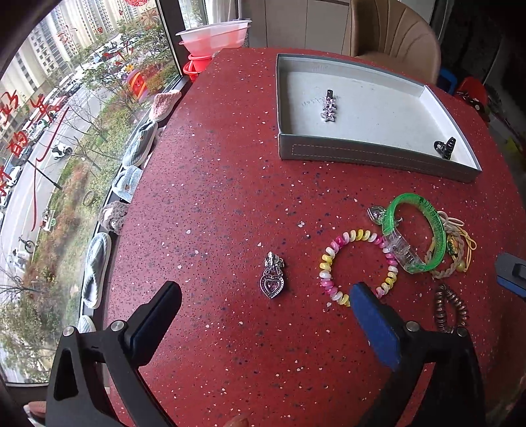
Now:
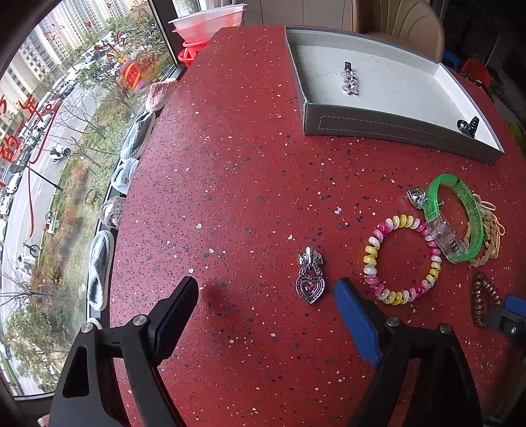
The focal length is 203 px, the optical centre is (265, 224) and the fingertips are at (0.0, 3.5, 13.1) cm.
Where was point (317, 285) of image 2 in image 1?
[278, 283]
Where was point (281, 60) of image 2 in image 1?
[271, 87]
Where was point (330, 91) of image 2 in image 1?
[308, 119]
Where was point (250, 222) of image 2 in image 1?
[228, 231]
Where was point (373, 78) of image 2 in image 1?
[354, 104]
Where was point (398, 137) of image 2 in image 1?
[367, 160]
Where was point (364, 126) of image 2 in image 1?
[334, 153]
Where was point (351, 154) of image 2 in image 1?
[320, 177]
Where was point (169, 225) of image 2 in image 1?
[164, 230]
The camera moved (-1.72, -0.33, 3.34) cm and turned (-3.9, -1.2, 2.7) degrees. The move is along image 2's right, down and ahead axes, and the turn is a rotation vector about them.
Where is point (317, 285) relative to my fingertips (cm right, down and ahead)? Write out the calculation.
Same point in image 1: (278, 283)
Lens distortion: small
With the camera's turn undone = (278, 283) rotated by (3.9, 1.2, -2.7) degrees = (284, 268)
Shift in x = 284 - 317 = -33 px
Pixels from centre = 284 - 265 = 19 px
Depth = (focal length × move right - pixels from centre × move ahead) / shift = (203 × (-1.72) - 19 × 3.34) / (-33) = (-349.16 - 63.46) / (-33) = -412.62 / (-33) = 12.5 cm
Right of the camera ≈ 3.4 cm
Down from the camera ≈ 3.9 cm
From the fingertips = (right, down, depth) - fingertips = (3.4, 3.9, 12.5) - (0.0, 3.5, 13.1) = (3.4, 0.4, -0.6) cm
Between the fingers? maybe
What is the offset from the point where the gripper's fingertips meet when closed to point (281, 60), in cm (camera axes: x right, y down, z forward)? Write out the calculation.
Same point in image 1: (271, 87)
Lens distortion: too large to triangulate
Estimated depth ≈ 20.5 cm
Right of the camera ≈ 2.1 cm
Down from the camera ≈ -21.8 cm
From the fingertips = (right, down, depth) - fingertips = (2.1, -21.8, 20.5) - (0.0, 3.5, 13.1) = (2.1, -25.3, 7.4) cm
Between the fingers? no
